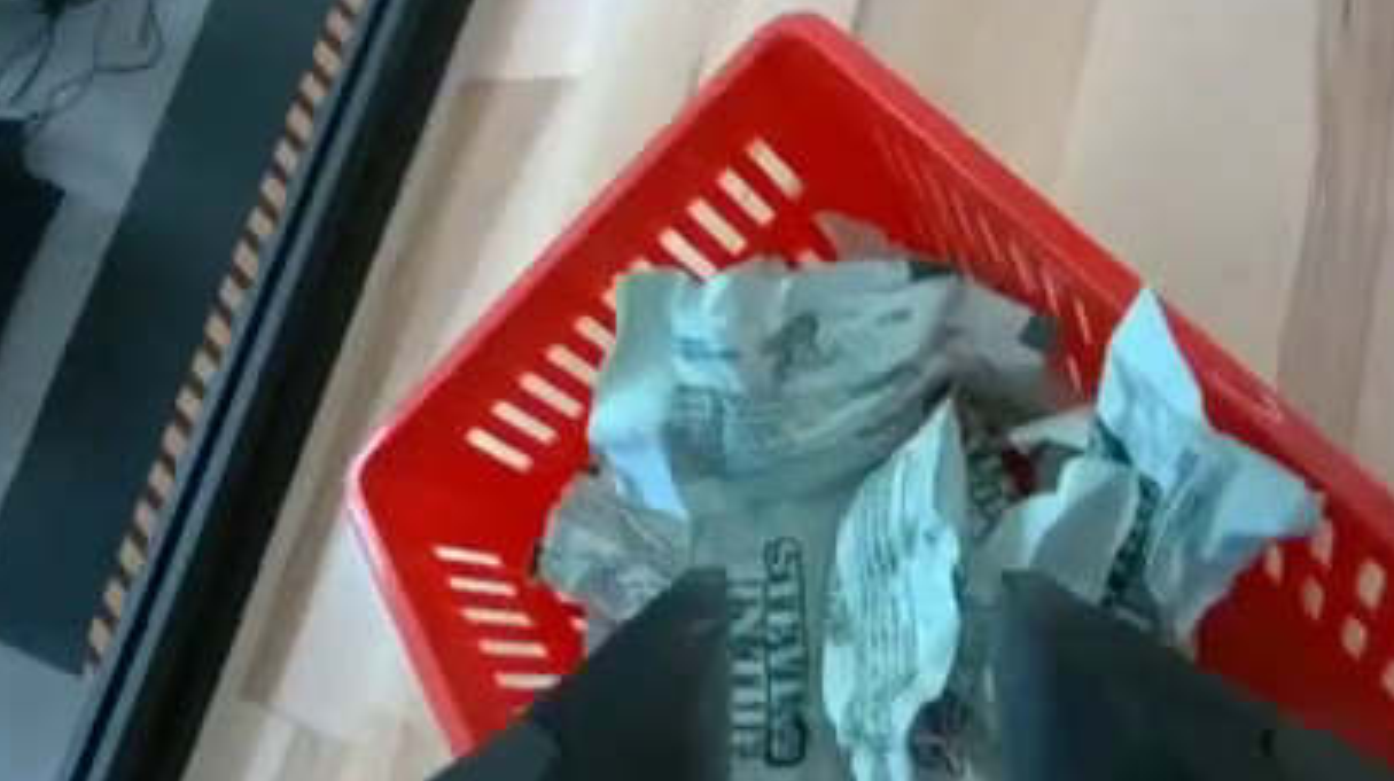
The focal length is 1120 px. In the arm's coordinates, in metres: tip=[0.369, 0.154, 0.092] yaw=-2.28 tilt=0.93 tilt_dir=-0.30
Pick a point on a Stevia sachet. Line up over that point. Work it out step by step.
Stevia sachet: pixel (896, 651)
Where the gripper would land: (945, 669)
Gap right in the image ≈ -0.006 m
Gap up in the image ≈ 0.004 m
Image right, in the arm's axes = (cos(yaw), sin(yaw)) = (cos(-2.28), sin(-2.28)) = (-0.651, -0.759)
Image up, in the arm's axes = (-sin(yaw), cos(yaw)) = (0.759, -0.651)
Move = gap right × image right + gap up × image up = -0.006 × (-0.651, -0.759) + 0.004 × (0.759, -0.651) = (0.007, 0.002) m
Target = tip + move = (0.369, 0.154) + (0.007, 0.002) = (0.376, 0.156) m
Length of the move = √(0.007² + 0.002²) = 0.007 m
Lined up to begin with (within 0.02 m)? 0.007 < 0.02, so yes
